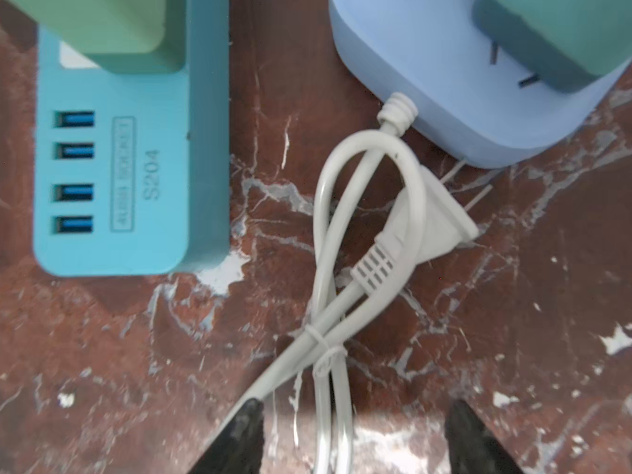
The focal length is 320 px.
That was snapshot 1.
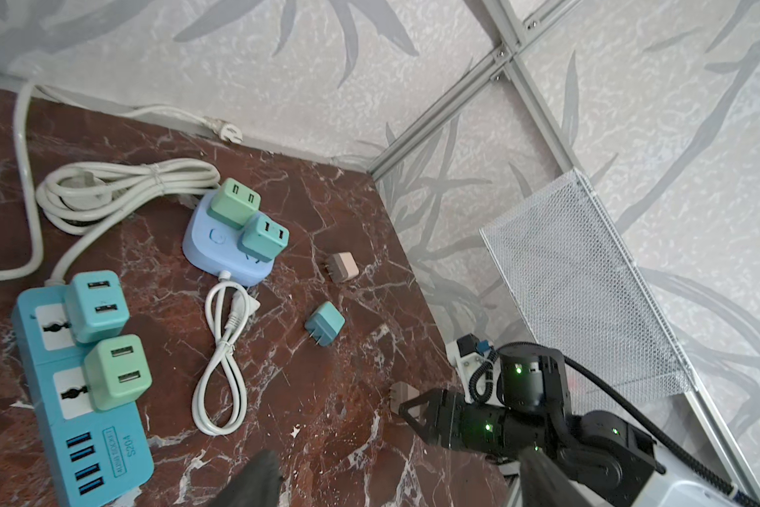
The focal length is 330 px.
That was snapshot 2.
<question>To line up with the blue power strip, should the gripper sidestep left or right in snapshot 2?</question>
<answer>left</answer>
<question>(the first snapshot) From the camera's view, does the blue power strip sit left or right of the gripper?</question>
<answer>left</answer>
